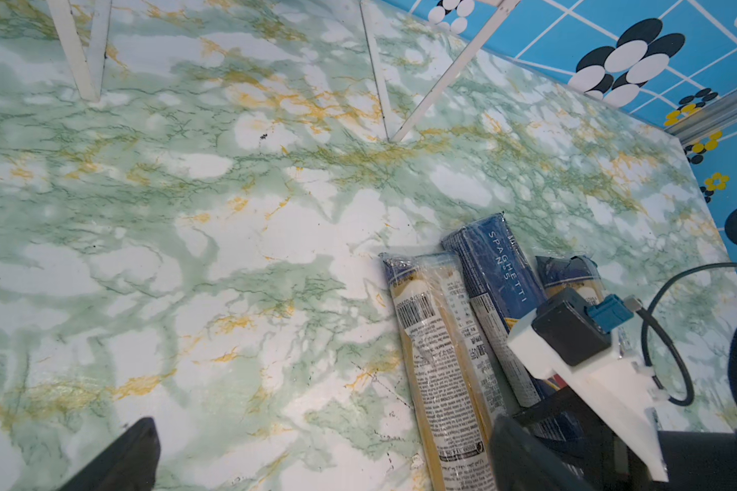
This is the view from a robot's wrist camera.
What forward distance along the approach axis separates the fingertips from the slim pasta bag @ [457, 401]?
Approx. 11.7 cm
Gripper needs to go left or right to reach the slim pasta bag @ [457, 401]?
Right
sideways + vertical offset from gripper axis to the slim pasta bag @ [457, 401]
10.5 cm to the right; 13.1 cm down
